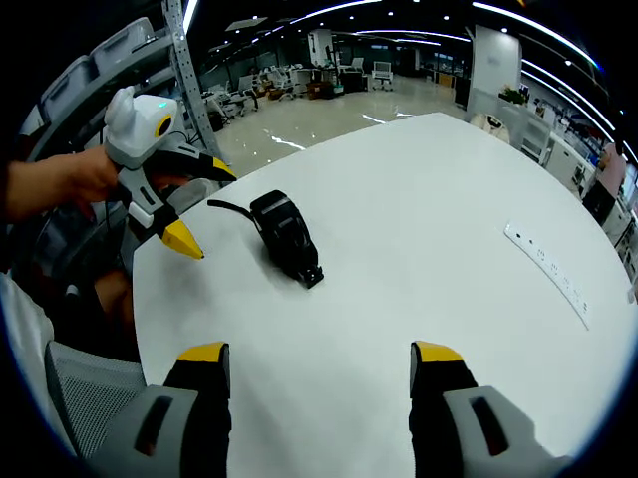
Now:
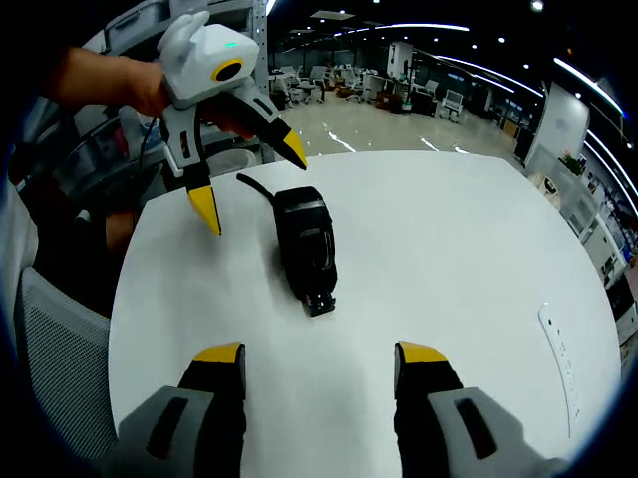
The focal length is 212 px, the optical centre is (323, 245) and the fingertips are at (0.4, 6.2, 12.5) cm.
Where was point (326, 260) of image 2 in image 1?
[304, 239]
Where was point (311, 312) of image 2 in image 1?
[307, 285]
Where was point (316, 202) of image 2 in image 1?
[283, 200]
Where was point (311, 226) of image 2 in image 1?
[285, 217]
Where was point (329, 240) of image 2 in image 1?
[301, 223]
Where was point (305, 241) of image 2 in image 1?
[284, 230]
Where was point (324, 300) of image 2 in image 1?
[313, 272]
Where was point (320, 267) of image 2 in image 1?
[301, 246]
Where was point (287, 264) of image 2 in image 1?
[274, 254]
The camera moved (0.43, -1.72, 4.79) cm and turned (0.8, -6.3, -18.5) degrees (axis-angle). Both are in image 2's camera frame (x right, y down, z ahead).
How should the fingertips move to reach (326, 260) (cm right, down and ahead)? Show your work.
In image 1: (304, 239)
Lens distortion: small
Corrected for the turn = (304, 239) rotated by (-0.8, 6.3, 18.5) degrees = (329, 240)
Shift in y = 240 − 260 = -20 px
Pixels from centre = 240 − 245 = -5 px
Depth = (focal length × move down − pixels from centre × move ahead) / shift = (212 × (-1.72) − (-5) × 4.79) / (-20) = (-364.64 − (-23.95)) / (-20) = -340.69 / (-20) = 17.0 cm
Right of the camera = (x − centre x) × depth / focal length = (326 − 323) × 17.0 / 212 = 0.2 cm
Down from the camera = (y − centre y) × depth / focal length = (260 − 245) × 17.0 / 212 = 1.2 cm
From the fingertips = (right, down, depth) − fingertips = (0.2, 1.2, 17.0) − (0.4, 6.2, 12.5) = (-0.2, -5.0, 4.5) cm
Would closing now pinch that exact spot? no
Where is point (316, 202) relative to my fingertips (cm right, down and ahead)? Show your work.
In image 1: (283, 200)
Lens distortion: small
Corrected for the turn = (283, 200) rotated by (-0.8, 6.3, 18.5) degrees = (322, 197)
Shift in x = 322 − 316 = 6 px, too small to triangulate
Depth ≈ 17.3 cm
Right of the camera = (x − centre x) × depth / focal length = (316 − 323) × 17.3 / 212 = -0.6 cm
Down from the camera = (y − centre y) × depth / focal length = (202 − 245) × 17.3 / 212 = -3.5 cm
From the fingertips = (right, down, depth) − fingertips = (-0.6, -3.5, 17.3) − (0.4, 6.2, 12.5) = (-1.0, -9.7, 4.8) cm
Would closing now pinch that exact spot? no
